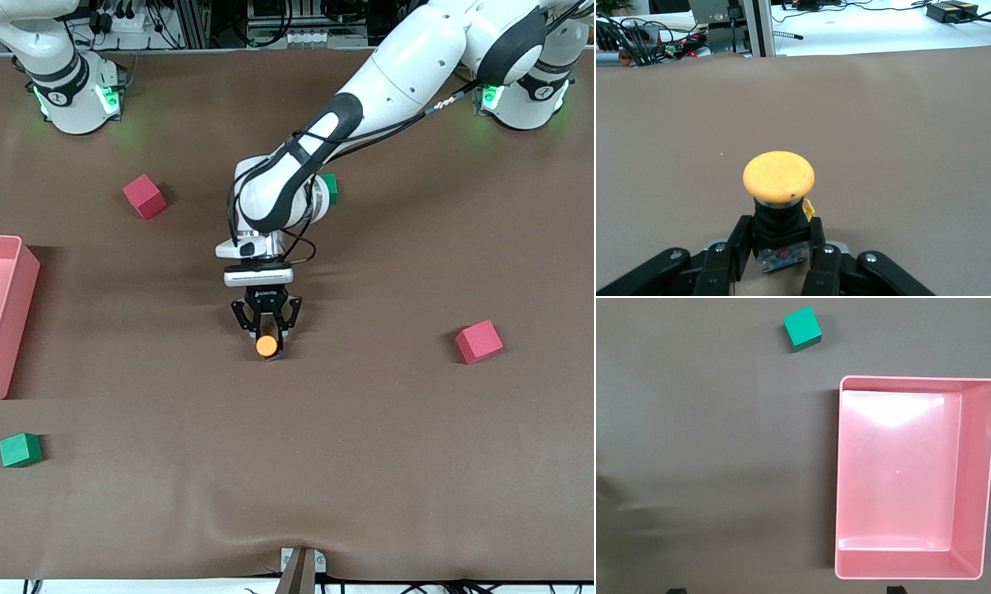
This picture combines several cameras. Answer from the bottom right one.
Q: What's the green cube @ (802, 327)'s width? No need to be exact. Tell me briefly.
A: It measures about 52mm.
